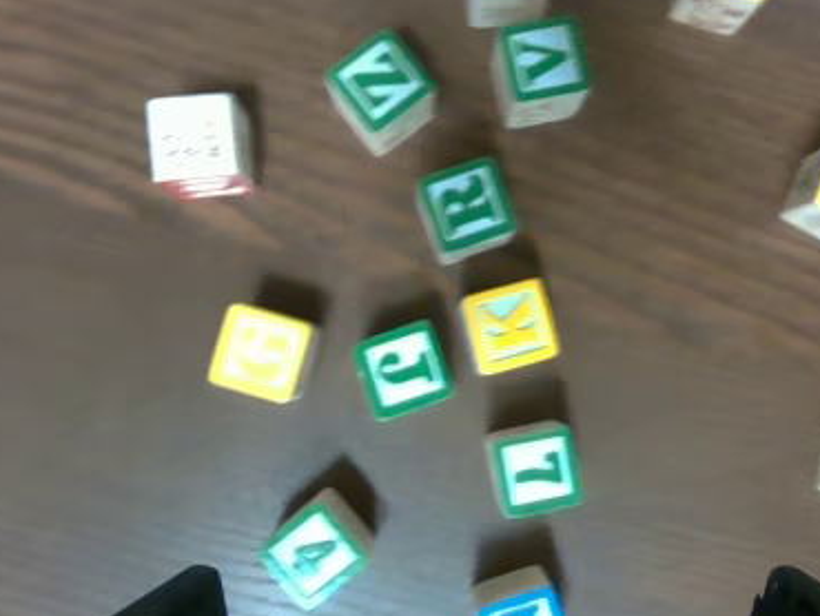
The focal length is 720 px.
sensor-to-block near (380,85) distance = 0.27 meters
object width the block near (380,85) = 0.03 meters
